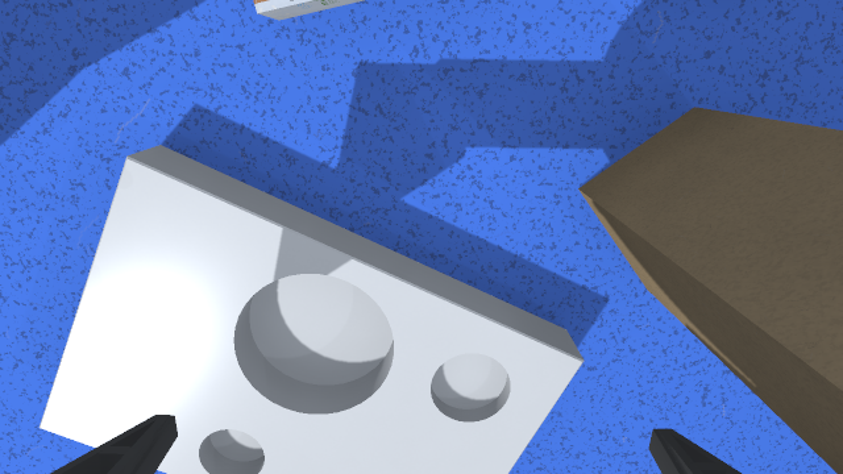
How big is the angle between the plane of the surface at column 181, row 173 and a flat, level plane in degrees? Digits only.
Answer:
89
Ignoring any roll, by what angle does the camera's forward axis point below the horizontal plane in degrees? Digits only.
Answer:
72
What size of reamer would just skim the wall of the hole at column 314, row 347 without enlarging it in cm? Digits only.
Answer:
4.6
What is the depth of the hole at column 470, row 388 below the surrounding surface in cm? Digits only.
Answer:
0.6
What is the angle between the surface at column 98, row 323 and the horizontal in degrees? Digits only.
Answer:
0
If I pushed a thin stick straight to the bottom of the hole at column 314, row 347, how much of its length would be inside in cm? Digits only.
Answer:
1.5
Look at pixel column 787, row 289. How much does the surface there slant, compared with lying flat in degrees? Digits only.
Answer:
90
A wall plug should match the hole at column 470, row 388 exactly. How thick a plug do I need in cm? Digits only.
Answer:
2.4
